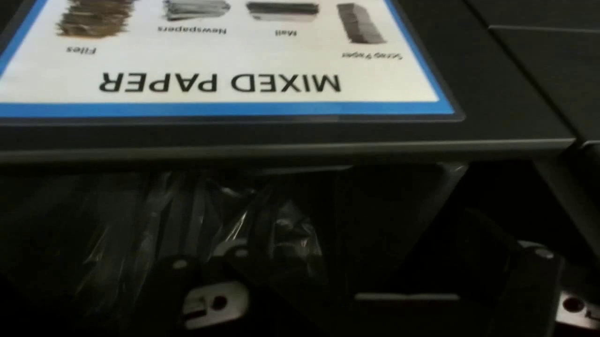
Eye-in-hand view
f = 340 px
Of pixel (250,129) and pixel (180,37), which sits deeper in the scene? Pixel (180,37) is further away.
distance from camera to pixel (469,150) in inches? It's roughly 8.4 inches from the lens.
Distance of pixel (178,277) from the lens in inches? Somewhere near 3.9 inches.
What's the depth of pixel (74,65) in this frame in inches? 8.2 inches or so.
Is the gap between the camera and pixel (497,55) smaller than 4.8 inches? Yes or no? no
What's the distance from my viewpoint to pixel (282,106) in inches? About 8.2 inches from the camera.
